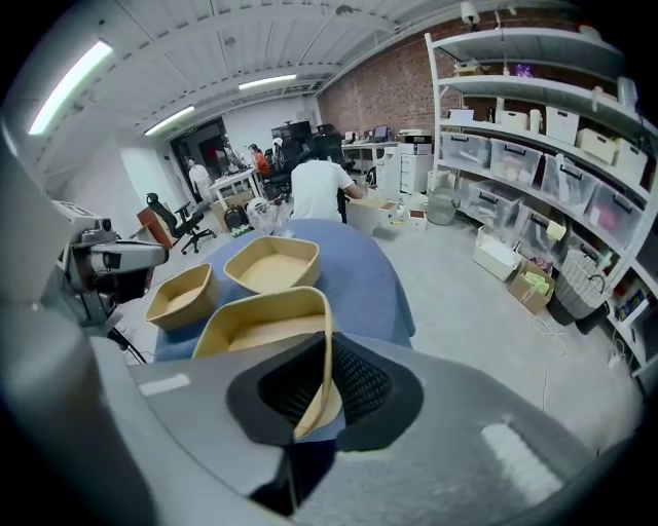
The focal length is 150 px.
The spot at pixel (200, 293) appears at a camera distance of 213 mm.
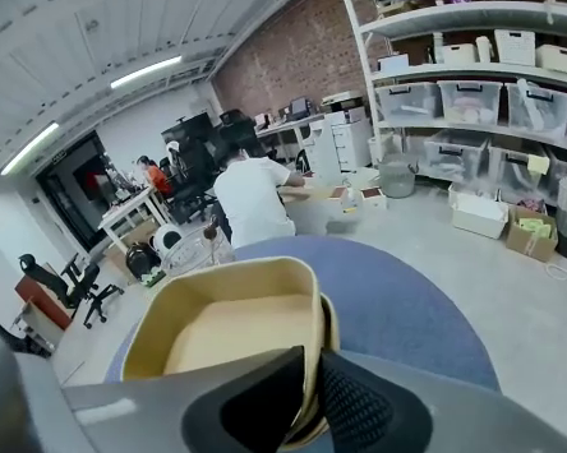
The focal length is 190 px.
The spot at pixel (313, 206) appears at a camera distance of 1302 mm.
